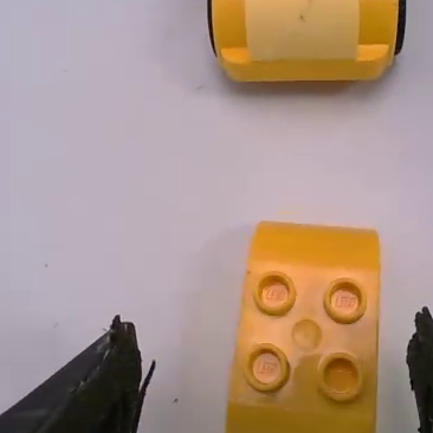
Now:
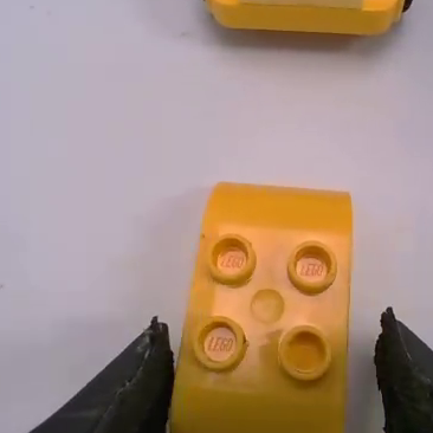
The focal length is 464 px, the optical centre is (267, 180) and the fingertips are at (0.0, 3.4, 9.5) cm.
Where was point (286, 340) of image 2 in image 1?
[324, 365]
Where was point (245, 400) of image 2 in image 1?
[290, 418]
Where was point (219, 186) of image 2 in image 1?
[261, 225]
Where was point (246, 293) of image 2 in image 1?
[288, 323]
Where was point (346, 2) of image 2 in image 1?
[342, 55]
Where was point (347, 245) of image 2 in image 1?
[375, 280]
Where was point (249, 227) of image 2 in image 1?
[289, 264]
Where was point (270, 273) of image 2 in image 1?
[308, 305]
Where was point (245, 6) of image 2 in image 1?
[254, 63]
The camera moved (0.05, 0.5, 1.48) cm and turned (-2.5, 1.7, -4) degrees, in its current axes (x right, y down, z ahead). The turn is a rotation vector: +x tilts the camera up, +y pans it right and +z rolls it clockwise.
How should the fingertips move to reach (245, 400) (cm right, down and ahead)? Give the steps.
In image 1: (290, 418)
Lens distortion: too large to triangulate
Depth: about 8.1 cm
Right of the camera = (x - centre x) * depth / focal length = (245 - 267) * 8.1 / 464 = -0.4 cm
Down from the camera = (y - centre y) * depth / focal length = (400 - 180) * 8.1 / 464 = 3.8 cm
From the fingertips = (right, down, depth) - fingertips = (-0.4, 3.8, 8.1) - (0.0, 3.4, 9.5) = (-0.4, 0.4, -1.4) cm
Between the fingers? yes
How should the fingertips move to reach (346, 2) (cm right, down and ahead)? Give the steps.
In image 1: (342, 55)
Lens distortion: small
With the camera's turn undone = (342, 55) rotated by (2.5, -1.7, 4) degrees = (338, 39)
Disparity in y = 39 - 2 = 37 px
Pixels from centre = 39 - 180 = -141 px
Depth = (focal length * move down - pixels from centre * move ahead) / disparity = (464 * 0.5 - (-141) * 1.48) / 37 = (232 - (-208.68)) / 37 = 440.68 / 37 = 11.9 cm
Right of the camera = (x - centre x) * depth / focal length = (346 - 267) * 11.9 / 464 = 2.0 cm
Down from the camera = (y - centre y) * depth / focal length = (2 - 180) * 11.9 / 464 = -4.6 cm
From the fingertips = (right, down, depth) - fingertips = (2.0, -4.6, 11.9) - (0.0, 3.4, 9.5) = (2.0, -8.0, 2.4) cm
Between the fingers? no
